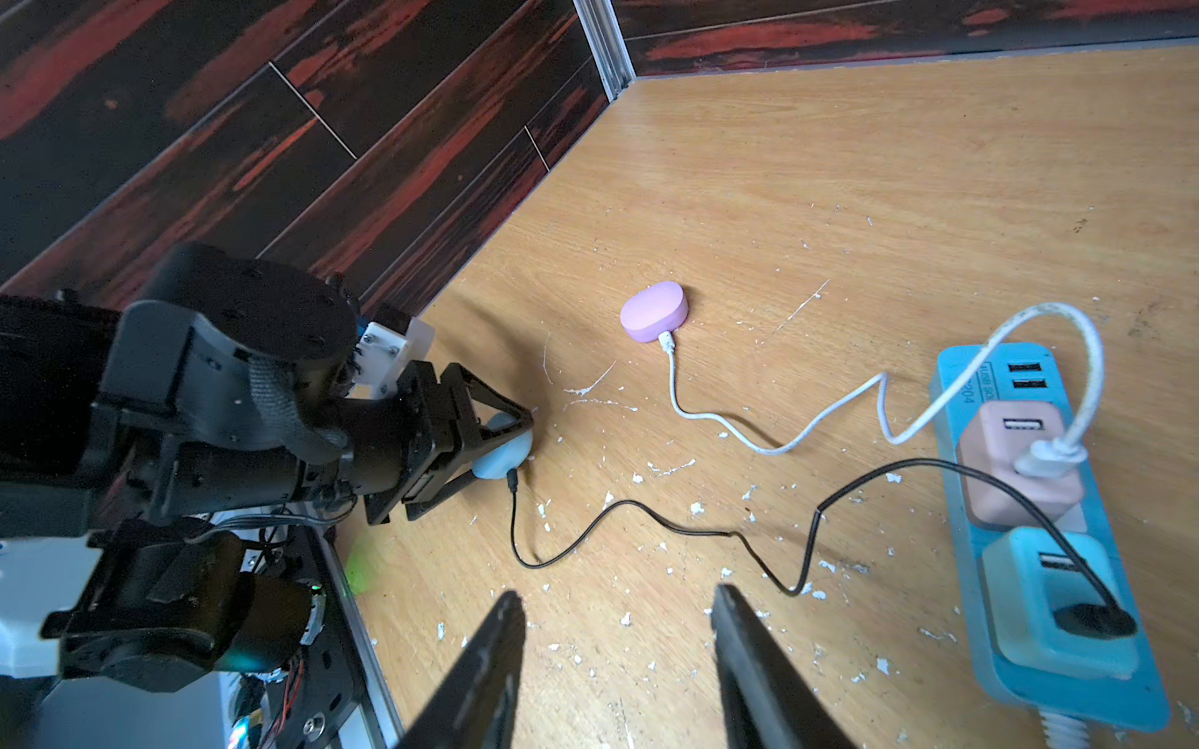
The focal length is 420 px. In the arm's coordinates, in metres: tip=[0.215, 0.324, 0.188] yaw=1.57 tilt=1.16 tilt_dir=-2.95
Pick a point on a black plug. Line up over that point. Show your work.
Black plug: pixel (512, 481)
Spot straight below the gripper: (746, 675)
Error right in the image: about -0.165 m
Error up in the image: about 0.129 m
Image right, in the arm's axes = (cos(yaw), sin(yaw)) = (cos(1.57), sin(1.57)) = (0.001, 1.000)
Image up, in the arm's axes = (-sin(yaw), cos(yaw)) = (-1.000, 0.001)
Move = error right * image right + error up * image up = -0.165 * (0.001, 1.000) + 0.129 * (-1.000, 0.001) = (-0.129, -0.165) m
Goal = tip + move = (0.215, 0.324) + (-0.129, -0.165) = (0.086, 0.159) m
Length of the move = sqrt((-0.129)^2 + (-0.165)^2) = 0.209 m
Lined up to begin with (within 0.02 m)? 0.209 >= 0.02, so no
